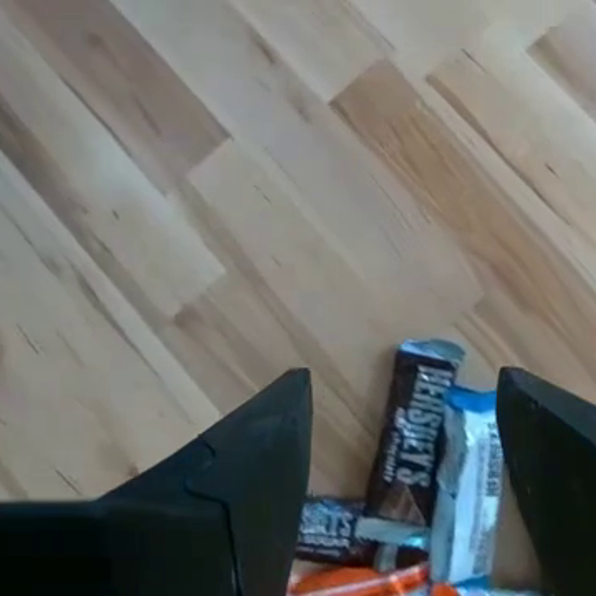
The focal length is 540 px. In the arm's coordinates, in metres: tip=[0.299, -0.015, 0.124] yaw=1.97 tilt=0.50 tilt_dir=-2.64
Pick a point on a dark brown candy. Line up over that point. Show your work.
Dark brown candy: pixel (409, 439)
Spot straight below the gripper: (403, 380)
Error right in the image ≈ 0.003 m
Error up in the image ≈ -0.025 m
Image right, in the arm's axes = (cos(yaw), sin(yaw)) = (cos(1.97), sin(1.97)) = (-0.389, 0.921)
Image up, in the arm's axes = (-sin(yaw), cos(yaw)) = (-0.921, -0.389)
Move = error right * image right + error up * image up = 0.003 * (-0.389, 0.921) + (-0.025) * (-0.921, -0.389) = (0.022, 0.012) m
Target = tip + move = (0.299, -0.015) + (0.022, 0.012) = (0.321, -0.003) m
Length of the move = sqrt(0.022^2 + 0.012^2) = 0.025 m
Already lined up (within 0.02 m)? 0.025 >= 0.02, so no
